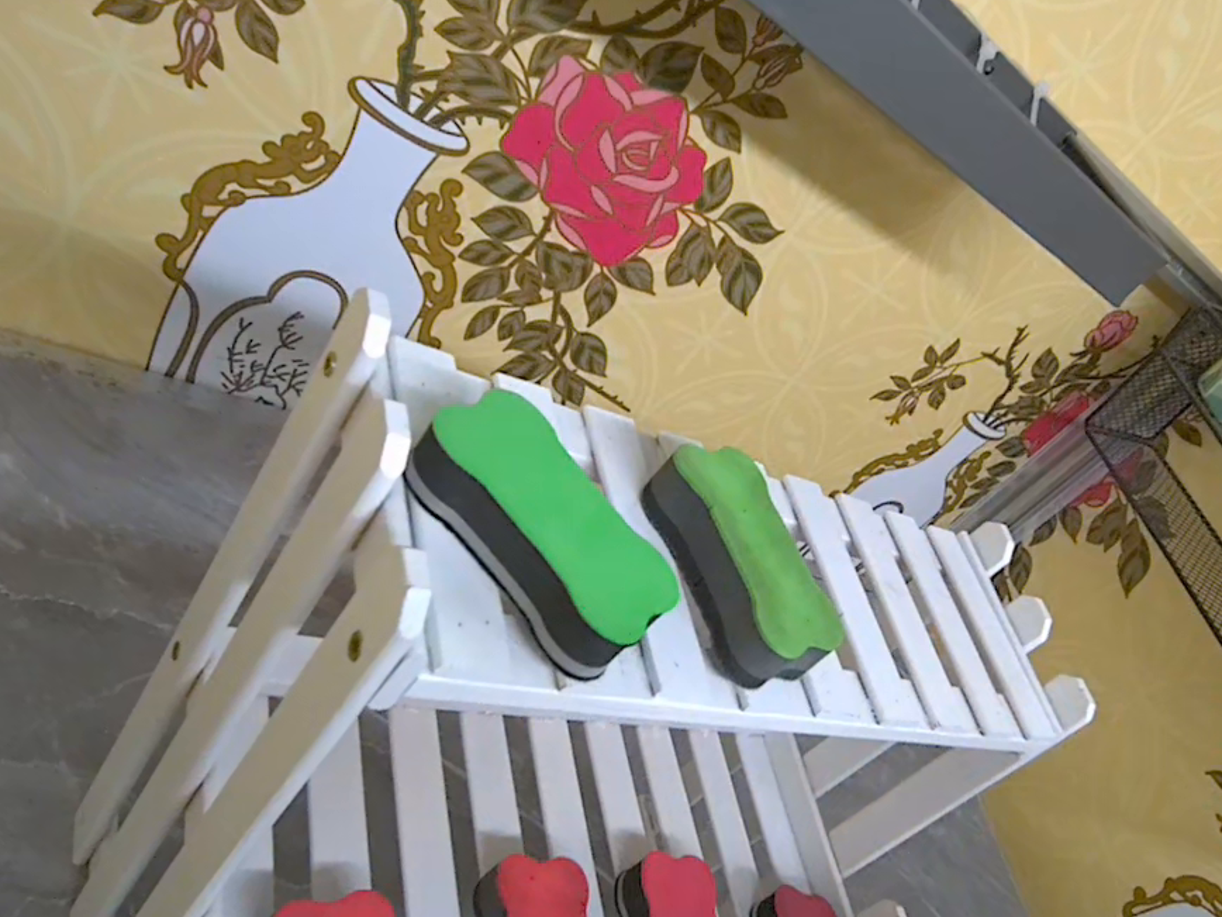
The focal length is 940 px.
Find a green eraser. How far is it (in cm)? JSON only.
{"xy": [494, 472], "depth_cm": 22.7}
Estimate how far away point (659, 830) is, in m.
0.426
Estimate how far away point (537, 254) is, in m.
0.592
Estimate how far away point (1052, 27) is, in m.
0.571
